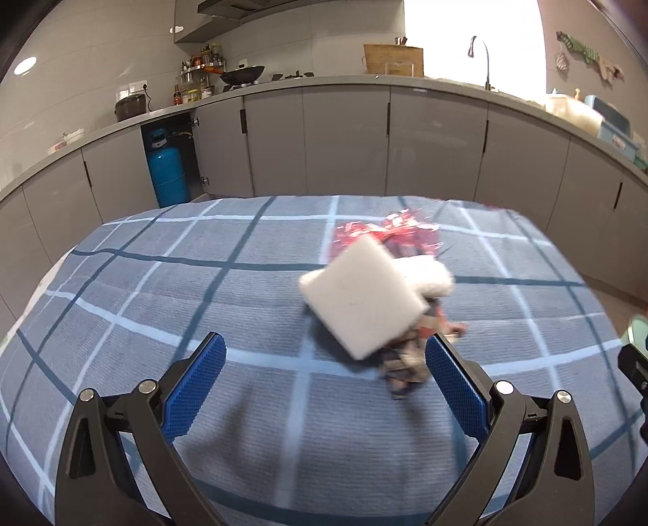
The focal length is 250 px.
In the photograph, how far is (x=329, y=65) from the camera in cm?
129.1

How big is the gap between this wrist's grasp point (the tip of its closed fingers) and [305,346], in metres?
0.054

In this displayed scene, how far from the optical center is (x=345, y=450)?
11.6 centimetres

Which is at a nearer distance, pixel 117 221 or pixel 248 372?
pixel 248 372

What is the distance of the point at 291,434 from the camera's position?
0.124 meters

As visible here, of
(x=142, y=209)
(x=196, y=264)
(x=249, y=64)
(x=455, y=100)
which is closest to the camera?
(x=196, y=264)

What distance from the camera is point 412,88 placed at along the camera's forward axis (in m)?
0.804

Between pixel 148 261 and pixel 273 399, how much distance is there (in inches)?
10.10

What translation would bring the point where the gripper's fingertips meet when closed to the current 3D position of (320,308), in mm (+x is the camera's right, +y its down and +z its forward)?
(-2, -10, 15)

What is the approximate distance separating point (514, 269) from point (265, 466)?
1.042 ft

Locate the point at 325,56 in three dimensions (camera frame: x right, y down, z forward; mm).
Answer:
(3, -1433, 1256)

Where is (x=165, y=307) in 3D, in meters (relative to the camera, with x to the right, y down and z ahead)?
(-0.158, 0.041, 0.210)

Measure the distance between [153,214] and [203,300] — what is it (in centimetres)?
30.0

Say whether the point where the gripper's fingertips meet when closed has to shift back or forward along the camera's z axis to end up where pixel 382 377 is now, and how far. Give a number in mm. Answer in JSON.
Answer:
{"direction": "forward", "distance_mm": 25}

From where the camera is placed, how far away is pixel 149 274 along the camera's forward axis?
9.89 inches

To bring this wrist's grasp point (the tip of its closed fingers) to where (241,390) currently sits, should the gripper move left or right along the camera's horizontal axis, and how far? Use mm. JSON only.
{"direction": "left", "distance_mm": 56}

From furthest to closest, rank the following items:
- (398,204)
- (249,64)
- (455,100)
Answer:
(249,64), (455,100), (398,204)

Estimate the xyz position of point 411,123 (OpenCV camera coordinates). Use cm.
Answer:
(37.4, -61.4, 90.5)

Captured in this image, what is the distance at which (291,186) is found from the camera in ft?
4.436

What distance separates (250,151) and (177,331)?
1.390 metres

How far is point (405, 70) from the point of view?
1038mm

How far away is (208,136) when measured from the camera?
4.467 ft

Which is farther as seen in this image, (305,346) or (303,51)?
(303,51)

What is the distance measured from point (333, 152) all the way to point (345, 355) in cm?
115.1

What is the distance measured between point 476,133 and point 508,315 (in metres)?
0.974

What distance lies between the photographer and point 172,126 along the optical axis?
4.334 feet

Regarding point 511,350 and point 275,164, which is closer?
point 511,350
